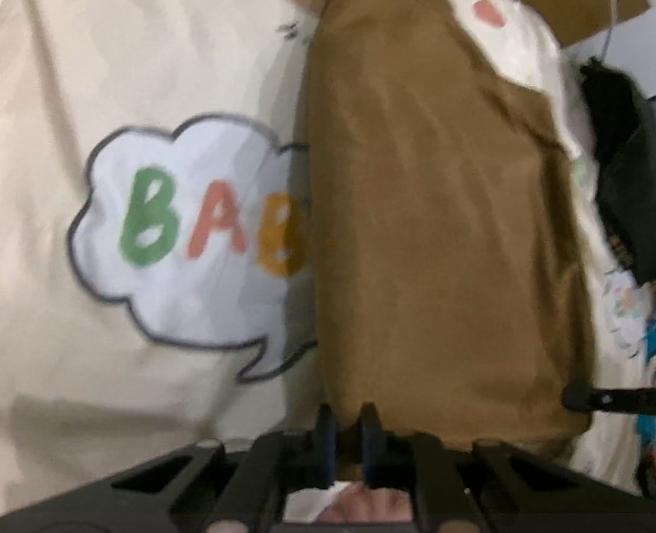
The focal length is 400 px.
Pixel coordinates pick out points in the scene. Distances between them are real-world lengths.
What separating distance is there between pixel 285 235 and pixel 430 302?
89 mm

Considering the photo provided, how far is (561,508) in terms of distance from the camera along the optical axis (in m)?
0.056

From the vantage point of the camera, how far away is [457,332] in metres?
0.219

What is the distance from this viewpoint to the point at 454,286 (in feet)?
0.748

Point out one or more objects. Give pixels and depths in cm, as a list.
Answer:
- cream bedsheet [55,372]: 13.4 cm
- speech bubble [187,235]: 17.8 cm
- brown garment [433,224]: 23.2 cm

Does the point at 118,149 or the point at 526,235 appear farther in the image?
the point at 526,235

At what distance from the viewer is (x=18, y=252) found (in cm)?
13.6

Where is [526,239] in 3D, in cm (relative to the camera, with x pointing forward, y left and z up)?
(29.2, -16.1, 2.6)

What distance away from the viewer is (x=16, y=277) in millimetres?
133

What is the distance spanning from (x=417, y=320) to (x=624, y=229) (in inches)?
16.11

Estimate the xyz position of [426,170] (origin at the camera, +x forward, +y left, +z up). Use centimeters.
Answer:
(23.8, -6.1, 6.2)

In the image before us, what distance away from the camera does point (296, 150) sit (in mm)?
215

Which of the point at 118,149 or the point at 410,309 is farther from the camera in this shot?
the point at 410,309

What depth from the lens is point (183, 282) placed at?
173mm

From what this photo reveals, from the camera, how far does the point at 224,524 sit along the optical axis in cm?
5.8

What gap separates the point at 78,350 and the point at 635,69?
85.7cm

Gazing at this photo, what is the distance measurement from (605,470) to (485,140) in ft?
1.399

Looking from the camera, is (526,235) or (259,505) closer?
(259,505)
